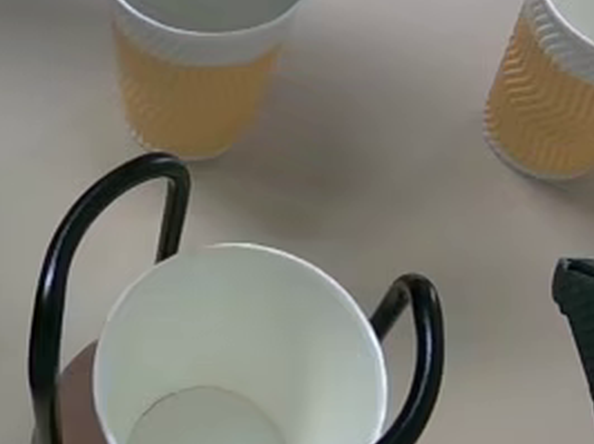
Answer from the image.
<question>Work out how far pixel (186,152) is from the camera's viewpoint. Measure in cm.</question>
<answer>Roughly 35.6 centimeters.</answer>
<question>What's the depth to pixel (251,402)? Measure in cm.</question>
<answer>Roughly 29.8 centimeters.</answer>
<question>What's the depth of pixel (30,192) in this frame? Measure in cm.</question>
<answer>Roughly 34.2 centimeters.</answer>
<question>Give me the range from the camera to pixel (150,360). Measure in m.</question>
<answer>Roughly 0.263 meters.</answer>
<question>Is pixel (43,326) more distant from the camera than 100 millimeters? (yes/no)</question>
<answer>Yes.</answer>
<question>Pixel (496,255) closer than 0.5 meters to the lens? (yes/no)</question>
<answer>Yes.</answer>
